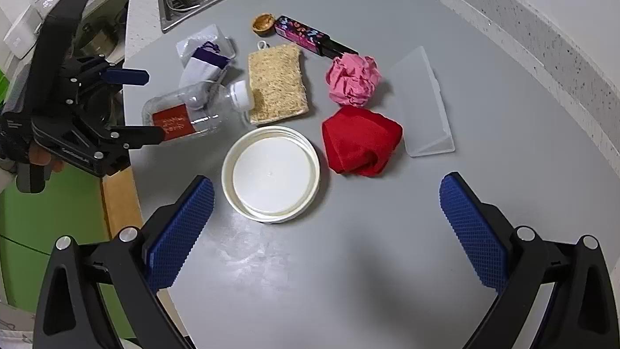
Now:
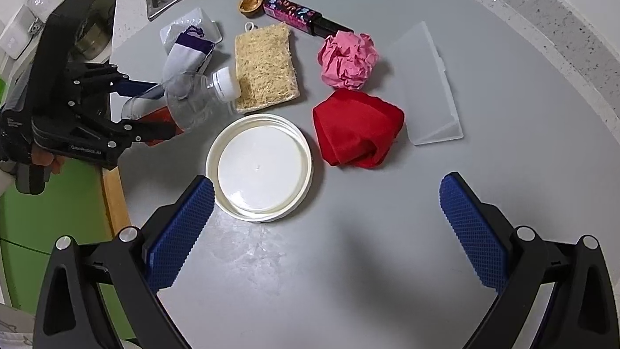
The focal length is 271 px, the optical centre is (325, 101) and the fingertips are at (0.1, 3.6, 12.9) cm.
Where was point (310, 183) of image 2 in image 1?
[318, 189]
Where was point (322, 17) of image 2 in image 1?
[330, 39]
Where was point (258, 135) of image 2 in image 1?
[271, 145]
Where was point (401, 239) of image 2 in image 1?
[400, 240]
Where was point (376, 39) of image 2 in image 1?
[379, 62]
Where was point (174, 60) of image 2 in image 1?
[191, 73]
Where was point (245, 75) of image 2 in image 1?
[258, 90]
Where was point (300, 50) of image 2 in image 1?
[310, 69]
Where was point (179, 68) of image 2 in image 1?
[196, 80]
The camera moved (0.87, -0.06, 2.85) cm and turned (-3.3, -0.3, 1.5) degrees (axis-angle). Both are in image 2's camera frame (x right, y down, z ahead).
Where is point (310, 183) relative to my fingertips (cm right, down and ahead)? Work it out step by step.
Same point in image 1: (318, 189)
Lens distortion: too large to triangulate
Depth ≈ 22.3 cm
Right of the camera ≈ -1.2 cm
Down from the camera ≈ 7.0 cm
From the fingertips = (right, down, depth) − fingertips = (-1.2, 7.0, 22.3) − (0.1, 3.6, 12.9) = (-1.3, 3.4, 9.4) cm
Is that point where the fingertips would close? no
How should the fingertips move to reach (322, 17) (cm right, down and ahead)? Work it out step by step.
Same point in image 1: (330, 39)
Lens distortion: small
With the camera's turn undone = (330, 39) rotated by (3.3, 0.3, -1.5) degrees = (330, 22)
Parallax in x = 330 − 322 = 8 px, too small to triangulate
Depth ≈ 29.4 cm
Right of the camera ≈ -0.3 cm
Down from the camera ≈ -9.3 cm
From the fingertips = (right, down, depth) − fingertips = (-0.3, -9.3, 29.4) − (0.1, 3.6, 12.9) = (-0.4, -12.9, 16.5) cm
Is that point where the fingertips would close? no
